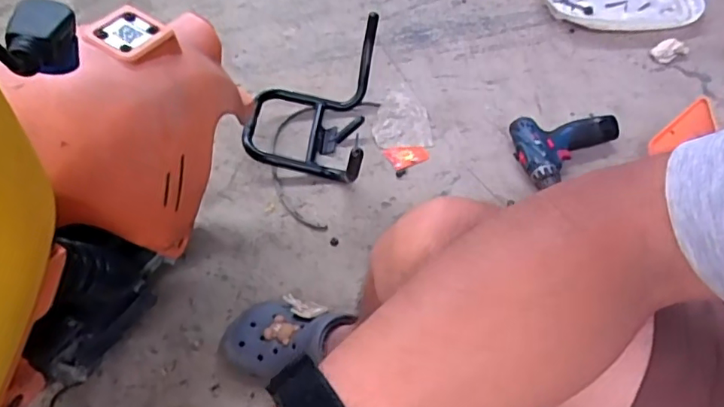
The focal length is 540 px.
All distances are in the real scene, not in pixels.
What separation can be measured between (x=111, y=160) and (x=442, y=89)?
26.98 inches

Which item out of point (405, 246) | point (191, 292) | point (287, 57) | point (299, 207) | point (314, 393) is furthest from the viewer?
point (287, 57)

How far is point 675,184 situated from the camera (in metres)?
0.200

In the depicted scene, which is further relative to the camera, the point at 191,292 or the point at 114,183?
the point at 191,292

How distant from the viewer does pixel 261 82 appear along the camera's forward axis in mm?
1086

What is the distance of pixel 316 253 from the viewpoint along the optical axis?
2.684ft

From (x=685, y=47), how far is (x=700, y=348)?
1112 mm

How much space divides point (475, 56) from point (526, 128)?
0.306m

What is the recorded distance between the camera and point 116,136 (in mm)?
464

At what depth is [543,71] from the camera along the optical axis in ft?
3.608

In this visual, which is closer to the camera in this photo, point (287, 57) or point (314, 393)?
point (314, 393)

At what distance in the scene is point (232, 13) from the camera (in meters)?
1.227

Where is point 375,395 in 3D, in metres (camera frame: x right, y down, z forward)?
(0.005, 0.070, 0.196)

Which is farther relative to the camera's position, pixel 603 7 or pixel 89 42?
pixel 603 7

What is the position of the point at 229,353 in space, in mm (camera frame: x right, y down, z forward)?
(-160, 182, 669)

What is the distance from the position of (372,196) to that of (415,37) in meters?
0.462

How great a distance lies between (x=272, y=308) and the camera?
71.2 cm

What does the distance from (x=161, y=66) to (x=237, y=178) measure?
414mm

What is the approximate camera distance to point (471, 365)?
0.195 m

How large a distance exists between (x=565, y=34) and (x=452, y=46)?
0.261 meters

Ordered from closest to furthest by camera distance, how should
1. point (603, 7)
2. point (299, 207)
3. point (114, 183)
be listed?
point (114, 183), point (299, 207), point (603, 7)

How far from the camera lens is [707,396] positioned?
262 millimetres

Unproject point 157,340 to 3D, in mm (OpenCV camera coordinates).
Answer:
(-271, 183, 743)
